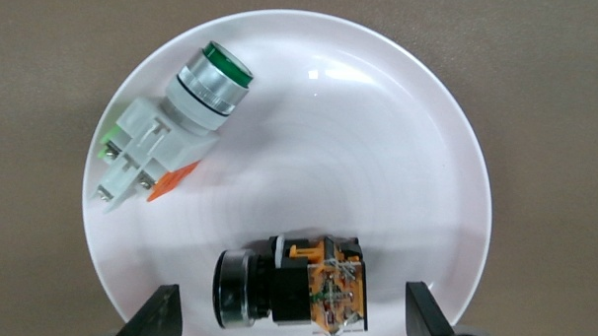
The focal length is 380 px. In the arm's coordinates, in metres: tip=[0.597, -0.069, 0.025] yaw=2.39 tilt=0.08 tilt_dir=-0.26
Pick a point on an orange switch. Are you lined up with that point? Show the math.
Orange switch: pixel (291, 293)
Going straight down, the gripper lands at: (293, 286)
Gap right in the picture: about -0.002 m
Gap up in the picture: about -0.003 m
Picture right, in the arm's axes = (cos(yaw), sin(yaw)) = (cos(2.39), sin(2.39)) = (-0.731, 0.683)
Picture up, in the arm's axes = (-sin(yaw), cos(yaw)) = (-0.683, -0.731)
Move = gap right * picture right + gap up * picture up = -0.002 * (-0.731, 0.683) + (-0.003) * (-0.683, -0.731) = (0.004, 0.001) m
Goal = tip + move = (0.597, -0.069) + (0.004, 0.001) = (0.601, -0.068) m
Distance to move = sqrt(0.004^2 + 0.001^2) = 0.004 m
Lined up (within 0.02 m)? 0.004 < 0.02, so yes
